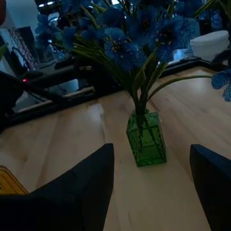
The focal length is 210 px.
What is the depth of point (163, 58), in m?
0.157
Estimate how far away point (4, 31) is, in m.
4.344
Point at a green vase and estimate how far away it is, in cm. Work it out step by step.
Location: (145, 138)
Edge pixels: (129, 142), (162, 135)
Apparent size = √((162 − 129)² + (142 − 135)²) = 34 px
Real size ≈ 5.3 cm
Distance from the camera = focal length × real size ÷ apparent size = 210 × 5.3 ÷ 34 = 32.7 cm
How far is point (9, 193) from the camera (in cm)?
27.7
